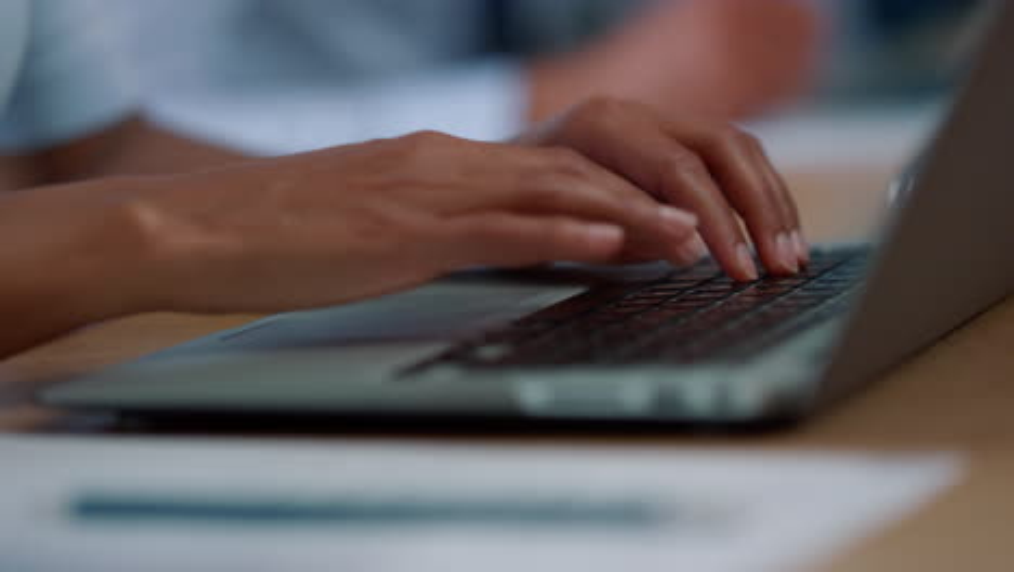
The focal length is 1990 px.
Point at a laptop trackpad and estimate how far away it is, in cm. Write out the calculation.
Position in the image: (399, 317)
Endpoints: (217, 347), (581, 291)
Apparent size = √((581 - 217)² + (347 - 291)²) = 368 px
True size ≈ 11.9 cm
Distance from the camera = focal length · true size / apparent size = 1990 · 11.9 / 368 = 64.4 cm
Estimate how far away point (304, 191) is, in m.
0.62
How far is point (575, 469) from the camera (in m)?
0.46
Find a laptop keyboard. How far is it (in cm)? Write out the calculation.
Position in the image: (666, 319)
Endpoints: (406, 371), (856, 284)
Apparent size = √((856 - 406)² + (371 - 284)²) = 458 px
True size ≈ 13.4 cm
Distance from the camera = focal length · true size / apparent size = 1990 · 13.4 / 458 = 58.2 cm
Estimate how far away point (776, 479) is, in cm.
45.1
